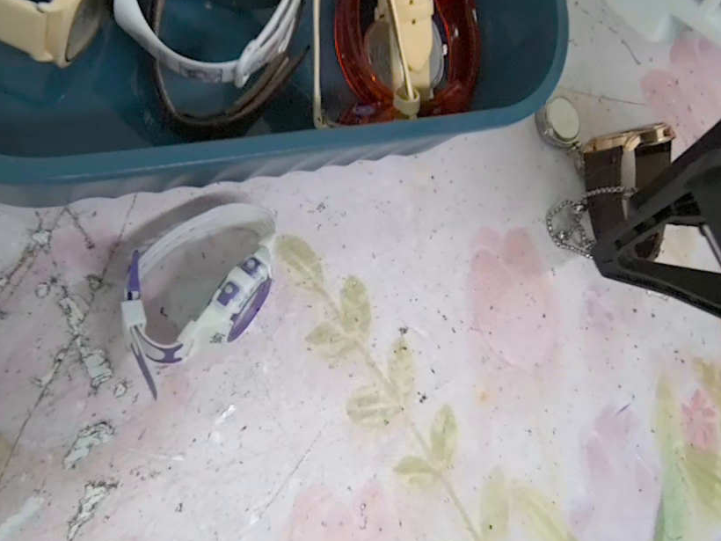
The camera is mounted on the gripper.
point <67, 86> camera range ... 21 cm
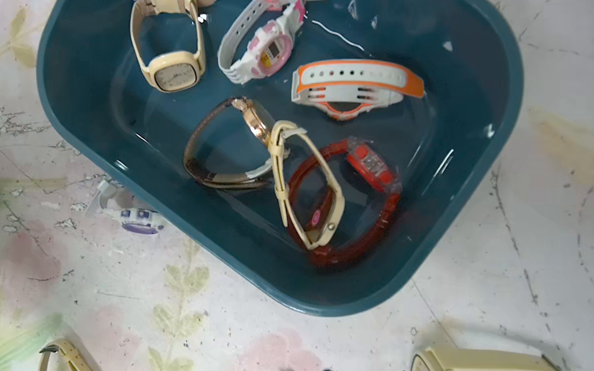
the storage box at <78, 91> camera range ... 20 cm
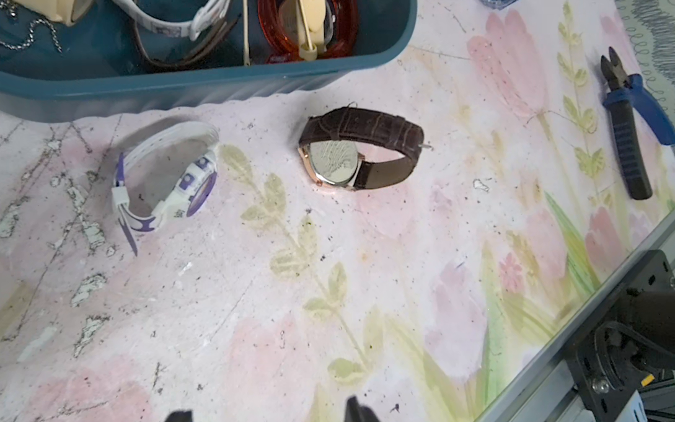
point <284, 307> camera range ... 24 cm
